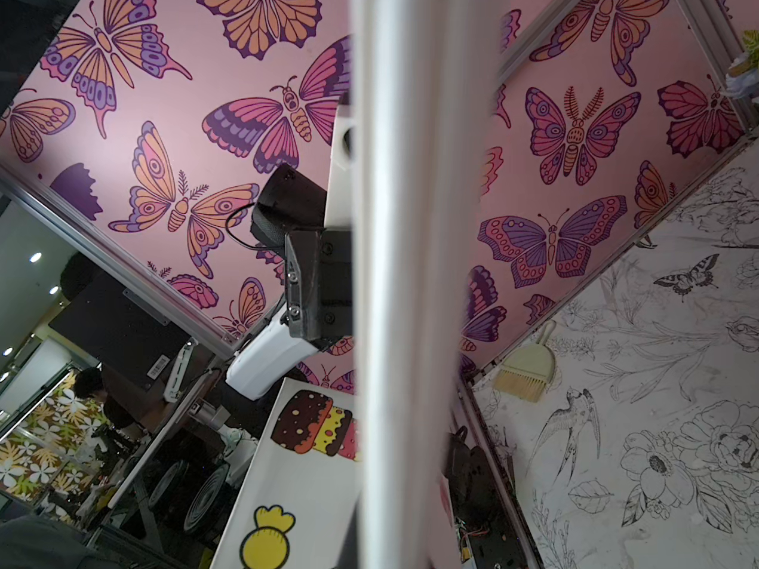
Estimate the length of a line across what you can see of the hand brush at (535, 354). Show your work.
Physical size ≈ 14.7 cm
Edges: (511, 394), (554, 325)
Size in pixels = sqrt((554 - 511)^2 + (394 - 325)^2) = 81 px
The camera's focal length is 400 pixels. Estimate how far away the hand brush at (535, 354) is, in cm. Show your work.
Depth = focal length * physical size / size in pixels = 400 * 14.7 / 81 = 72.6 cm
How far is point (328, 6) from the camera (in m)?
0.66
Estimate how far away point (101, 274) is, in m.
0.86
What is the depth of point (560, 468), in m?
0.58
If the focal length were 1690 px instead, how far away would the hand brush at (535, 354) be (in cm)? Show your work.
Depth = focal length * physical size / size in pixels = 1690 * 14.7 / 81 = 306.7 cm
